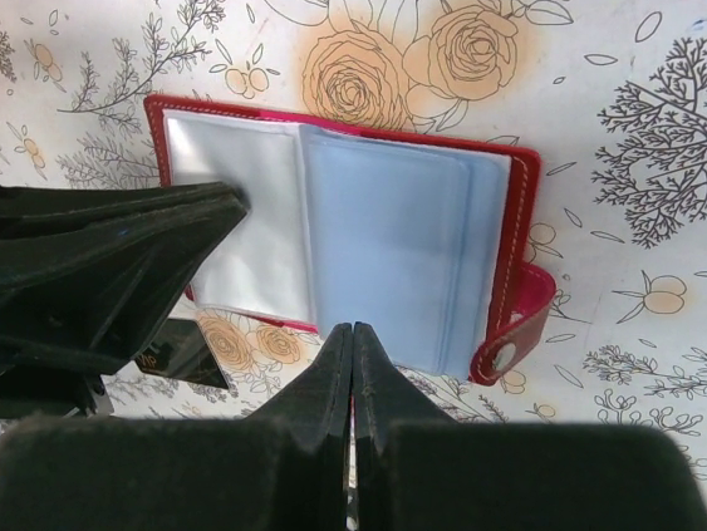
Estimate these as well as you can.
Which lies at the greater depth: the point at x=86, y=294 or the point at x=261, y=318?
point at x=261, y=318

Which lies at the greater depth: the point at x=514, y=151 or the point at x=378, y=220?
point at x=378, y=220

Which lies at the greater depth: the point at x=539, y=278 or the point at x=240, y=308?
point at x=240, y=308

How far does the camera sit from the point at x=648, y=370 (cm)? A rough figure will do. Number only.
17

What is the distance between the point at x=378, y=220 and the point at x=86, y=294, measured point to point (cm)? A rough figure will do. Number only.
11

Report the point-to-point distance between the point at x=261, y=318 and the point at x=648, y=370. (in cm) A rough figure will do. Number only.
17

